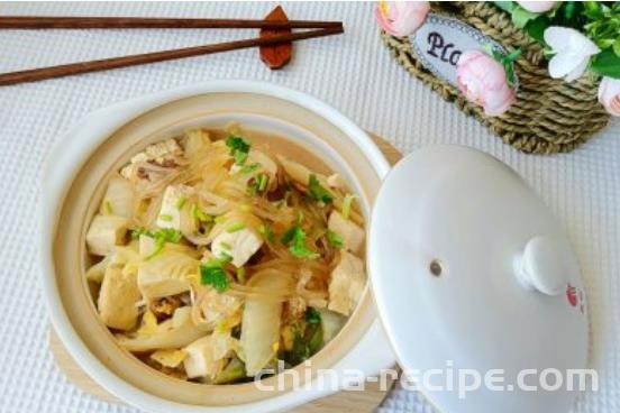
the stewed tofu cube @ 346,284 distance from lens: 70.8 cm
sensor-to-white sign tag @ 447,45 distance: 79.4 cm
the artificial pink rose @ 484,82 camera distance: 71.4 cm
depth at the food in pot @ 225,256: 69.0 cm
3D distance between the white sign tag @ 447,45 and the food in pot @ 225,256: 22.9 cm
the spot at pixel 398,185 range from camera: 68.0 cm
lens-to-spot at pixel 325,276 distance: 72.3 cm
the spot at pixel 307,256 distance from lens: 71.4 cm
